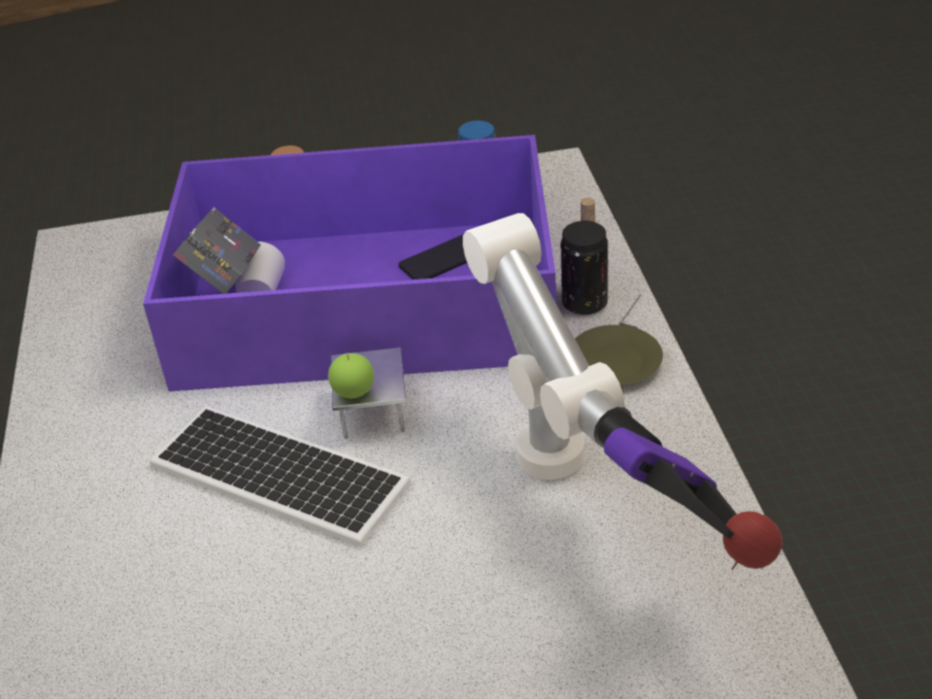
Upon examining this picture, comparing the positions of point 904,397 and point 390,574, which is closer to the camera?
point 390,574

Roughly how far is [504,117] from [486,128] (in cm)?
179.1

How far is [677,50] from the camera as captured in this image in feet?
14.032

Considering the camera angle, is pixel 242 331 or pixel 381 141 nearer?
pixel 242 331

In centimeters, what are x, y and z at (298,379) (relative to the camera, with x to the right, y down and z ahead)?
(-25.6, 4.5, 190.5)

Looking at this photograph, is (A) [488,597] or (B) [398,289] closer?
(A) [488,597]

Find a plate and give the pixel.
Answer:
(621,351)

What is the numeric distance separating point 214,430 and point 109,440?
0.162 m

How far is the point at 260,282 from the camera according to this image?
2.002 metres

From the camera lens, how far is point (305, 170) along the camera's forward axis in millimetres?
2122

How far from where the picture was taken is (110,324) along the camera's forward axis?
2.056 metres

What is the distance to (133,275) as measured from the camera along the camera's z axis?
2163 millimetres

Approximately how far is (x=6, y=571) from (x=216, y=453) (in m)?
0.319

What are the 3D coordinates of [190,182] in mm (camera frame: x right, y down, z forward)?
(-470, -286, 2125)

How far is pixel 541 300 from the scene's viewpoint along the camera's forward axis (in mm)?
1577

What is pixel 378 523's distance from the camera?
1.664m

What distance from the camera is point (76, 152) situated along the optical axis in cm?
401.2

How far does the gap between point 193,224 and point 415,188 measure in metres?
0.383

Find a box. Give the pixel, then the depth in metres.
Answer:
[217, 250], 1.850 metres
